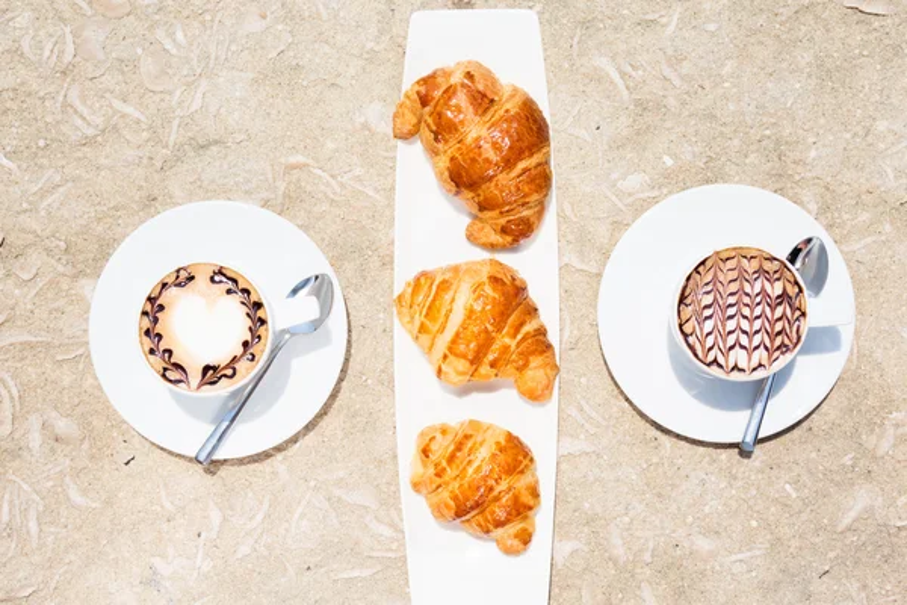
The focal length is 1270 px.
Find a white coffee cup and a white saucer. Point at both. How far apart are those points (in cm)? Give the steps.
White coffee cup: pixel (720, 372), depth ≈ 72.8 cm
White saucer: pixel (274, 280), depth ≈ 76.6 cm
Difference across the image ≈ 26.7 cm
Depth difference = 76.6 - 72.8 = 3.8 cm
Straight-line distance = sqrt(difference across the image^2 + depth difference^2) = sqrt(26.7^2 + 3.8^2) = 27.0 cm
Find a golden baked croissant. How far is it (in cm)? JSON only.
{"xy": [482, 148], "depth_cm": 74.7}
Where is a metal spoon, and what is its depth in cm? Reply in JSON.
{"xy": [814, 285], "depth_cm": 76.1}
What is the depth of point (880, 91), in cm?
84.3
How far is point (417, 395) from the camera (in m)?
0.775
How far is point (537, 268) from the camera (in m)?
0.779
